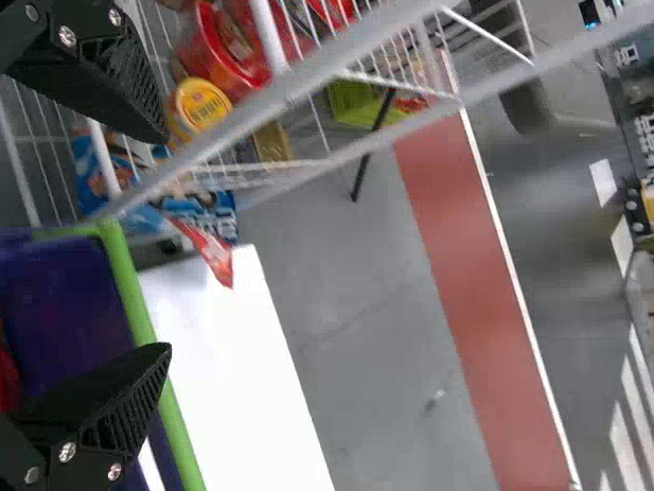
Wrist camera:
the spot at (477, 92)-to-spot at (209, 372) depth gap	23.4 centimeters
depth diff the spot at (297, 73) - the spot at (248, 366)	-45.3 centimeters
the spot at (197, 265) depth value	69.2 centimeters
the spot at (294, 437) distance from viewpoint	77.3 centimeters
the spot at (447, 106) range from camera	46.6 centimeters
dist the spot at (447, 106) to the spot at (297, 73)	25.0 centimeters
